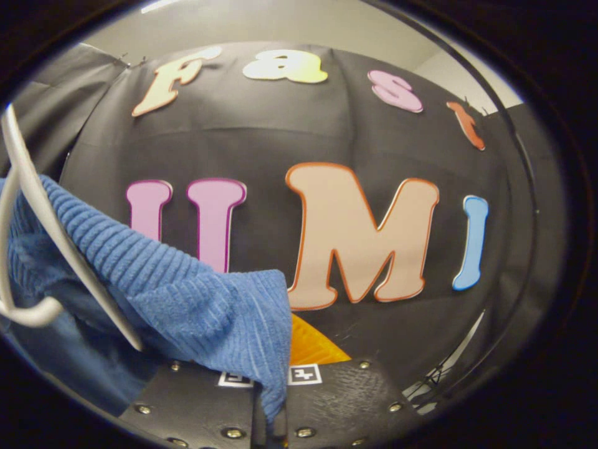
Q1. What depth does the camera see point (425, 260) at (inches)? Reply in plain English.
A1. Roughly 14.9 in from the viewpoint.

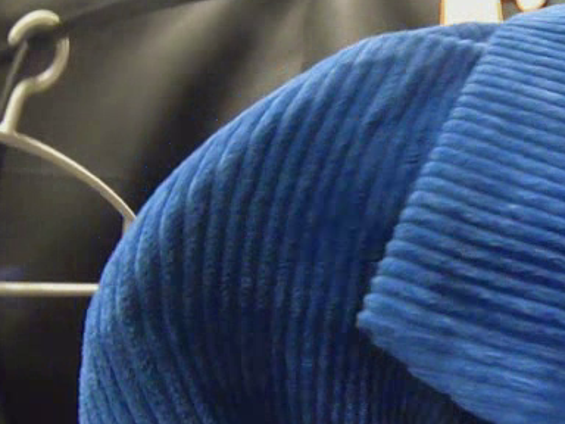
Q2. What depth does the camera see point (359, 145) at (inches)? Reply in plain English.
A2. Roughly 4.0 in from the viewpoint.

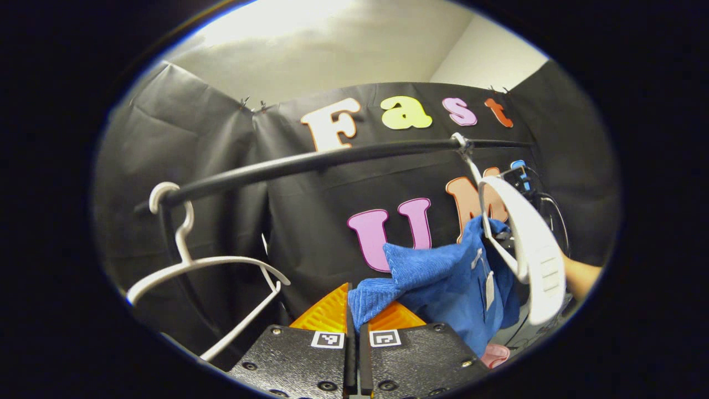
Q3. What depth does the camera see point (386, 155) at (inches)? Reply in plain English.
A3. Roughly 6.3 in from the viewpoint.

